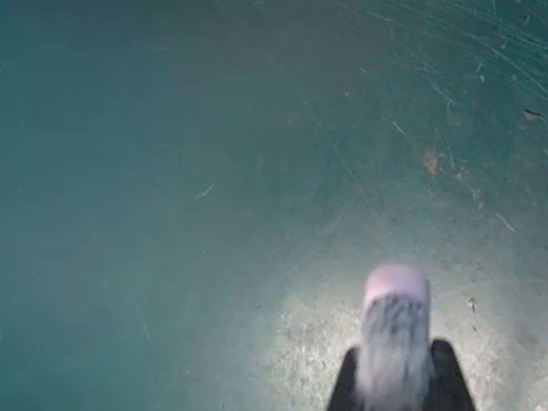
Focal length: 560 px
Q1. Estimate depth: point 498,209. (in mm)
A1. 199

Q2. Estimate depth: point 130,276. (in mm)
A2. 307

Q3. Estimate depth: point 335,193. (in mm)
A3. 236

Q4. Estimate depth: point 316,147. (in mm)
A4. 239

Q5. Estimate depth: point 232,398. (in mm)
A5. 280

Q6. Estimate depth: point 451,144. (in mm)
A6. 205

